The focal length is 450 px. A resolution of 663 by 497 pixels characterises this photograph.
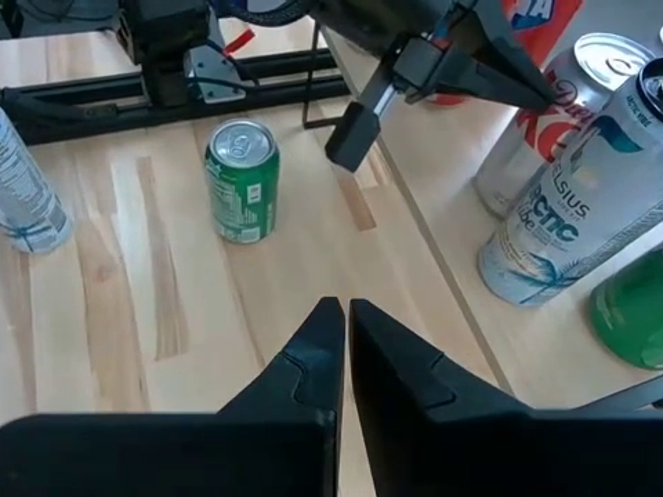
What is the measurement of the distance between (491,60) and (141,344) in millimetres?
355

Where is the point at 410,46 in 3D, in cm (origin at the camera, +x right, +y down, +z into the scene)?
(4.1, -10.4, 23.1)

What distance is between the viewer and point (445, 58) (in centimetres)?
23.1

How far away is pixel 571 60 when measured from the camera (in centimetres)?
25.0

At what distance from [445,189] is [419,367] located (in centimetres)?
29.5

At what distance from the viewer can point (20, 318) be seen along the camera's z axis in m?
0.39

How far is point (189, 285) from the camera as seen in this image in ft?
1.42

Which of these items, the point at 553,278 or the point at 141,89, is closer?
the point at 553,278

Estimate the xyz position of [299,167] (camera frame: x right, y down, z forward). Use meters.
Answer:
(-0.038, -0.095, 0.524)

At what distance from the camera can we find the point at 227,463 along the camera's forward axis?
0.115 feet

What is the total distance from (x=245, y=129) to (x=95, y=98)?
0.26 meters

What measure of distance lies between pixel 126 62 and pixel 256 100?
0.18 m

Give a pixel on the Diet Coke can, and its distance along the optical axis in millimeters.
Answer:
(522, 145), 276 millimeters

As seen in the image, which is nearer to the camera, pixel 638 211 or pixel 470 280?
pixel 638 211

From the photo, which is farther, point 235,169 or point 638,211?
point 235,169

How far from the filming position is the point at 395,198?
0.52m

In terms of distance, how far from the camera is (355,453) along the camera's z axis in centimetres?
38.2

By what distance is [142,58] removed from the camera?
0.45 metres
